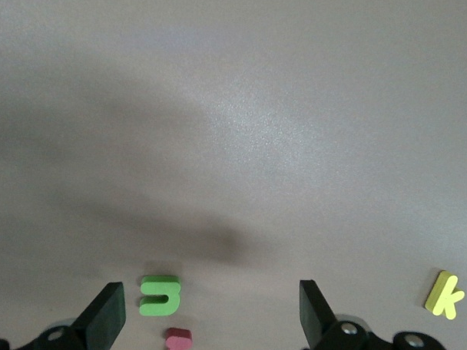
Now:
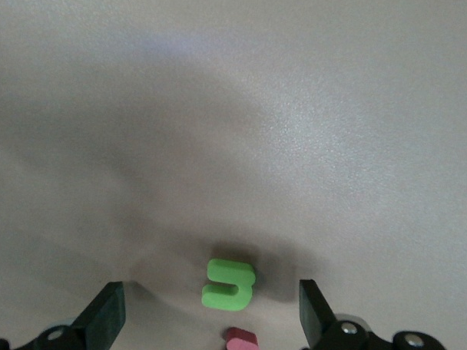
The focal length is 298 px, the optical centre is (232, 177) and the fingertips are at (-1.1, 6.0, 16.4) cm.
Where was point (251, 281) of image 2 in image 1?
[177, 290]
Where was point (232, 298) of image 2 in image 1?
[164, 306]
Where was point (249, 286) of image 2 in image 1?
[176, 294]
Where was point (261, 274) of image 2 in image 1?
[186, 281]
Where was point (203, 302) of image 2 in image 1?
[140, 312]
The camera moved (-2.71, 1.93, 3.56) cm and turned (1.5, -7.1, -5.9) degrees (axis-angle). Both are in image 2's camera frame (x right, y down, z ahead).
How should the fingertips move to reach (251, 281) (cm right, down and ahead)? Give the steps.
In image 1: (177, 290)
Lens distortion: small
Corrected for the turn = (177, 290) rotated by (-1.5, 7.1, 5.9) degrees = (203, 293)
Disparity in x = 203 − 251 = -48 px
Pixels from centre = 203 − 232 = -29 px
Depth = (focal length × move right − pixels from centre × move ahead) / disparity = (298 × (-2.71) − (-29) × 3.56) / (-48) = (-807.58 − (-103.24)) / (-48) = -704.34 / (-48) = 14.7 cm
Right of the camera = (x − centre x) × depth / focal length = (251 − 232) × 14.7 / 298 = 0.9 cm
Down from the camera = (y − centre y) × depth / focal length = (281 − 177) × 14.7 / 298 = 5.1 cm
Offset = (right, down, depth) − fingertips = (0.9, 5.1, 14.7) − (-1.1, 6.0, 16.4) = (2.0, -0.9, -1.7) cm
Is that point where the fingertips would close? maybe
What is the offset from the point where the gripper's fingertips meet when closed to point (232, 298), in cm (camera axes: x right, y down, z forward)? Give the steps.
In image 1: (164, 306)
Lens distortion: small
Corrected for the turn = (164, 306) rotated by (-1.5, 7.1, 5.9) degrees = (188, 307)
Disparity in x = 188 − 232 = -44 px
Pixels from centre = 188 − 232 = -44 px
Depth = (focal length × move right − pixels from centre × move ahead) / disparity = (298 × (-2.71) − (-44) × 3.56) / (-44) = (-807.58 − (-156.64)) / (-44) = -650.94 / (-44) = 14.8 cm
Right of the camera = (x − centre x) × depth / focal length = (232 − 232) × 14.8 / 298 = 0.0 cm
Down from the camera = (y − centre y) × depth / focal length = (298 − 177) × 14.8 / 298 = 6.0 cm
Offset = (right, down, depth) − fingertips = (0.0, 6.0, 14.8) − (-1.1, 6.0, 16.4) = (1.1, 0.0, -1.6) cm
Is that point where the fingertips would close? yes
